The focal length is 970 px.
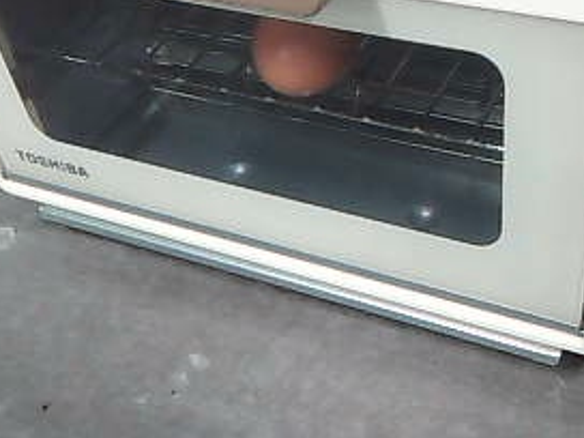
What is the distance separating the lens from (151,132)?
51.8cm

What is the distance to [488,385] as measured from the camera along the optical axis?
398mm

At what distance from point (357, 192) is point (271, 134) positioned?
0.222ft

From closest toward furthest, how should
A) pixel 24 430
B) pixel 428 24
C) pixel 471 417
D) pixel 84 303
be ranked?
pixel 428 24 < pixel 471 417 < pixel 24 430 < pixel 84 303

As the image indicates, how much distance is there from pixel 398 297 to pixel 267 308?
7.2 centimetres

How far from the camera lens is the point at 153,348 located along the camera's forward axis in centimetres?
43.7

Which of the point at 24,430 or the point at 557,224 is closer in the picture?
the point at 557,224

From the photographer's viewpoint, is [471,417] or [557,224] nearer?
[557,224]

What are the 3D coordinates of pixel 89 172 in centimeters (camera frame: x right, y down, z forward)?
(-9.4, -2.1, 45.6)

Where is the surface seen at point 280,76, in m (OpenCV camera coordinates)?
(-0.005, -0.059, 0.403)

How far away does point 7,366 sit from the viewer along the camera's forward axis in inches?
17.36

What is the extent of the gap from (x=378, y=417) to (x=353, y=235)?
7.6 cm

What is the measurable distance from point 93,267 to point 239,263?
84mm

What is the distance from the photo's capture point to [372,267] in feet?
1.32

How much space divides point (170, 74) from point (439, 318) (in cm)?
22.2

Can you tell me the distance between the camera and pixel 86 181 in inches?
18.11

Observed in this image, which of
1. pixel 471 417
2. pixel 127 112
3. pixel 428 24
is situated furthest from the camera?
pixel 127 112

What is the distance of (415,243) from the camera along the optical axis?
0.38 m

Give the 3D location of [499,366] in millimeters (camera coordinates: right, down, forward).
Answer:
(88, 62, 404)

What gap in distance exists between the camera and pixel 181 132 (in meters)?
0.52

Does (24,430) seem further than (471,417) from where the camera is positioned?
Yes

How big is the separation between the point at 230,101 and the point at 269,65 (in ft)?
0.40

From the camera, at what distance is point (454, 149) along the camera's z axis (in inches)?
18.04
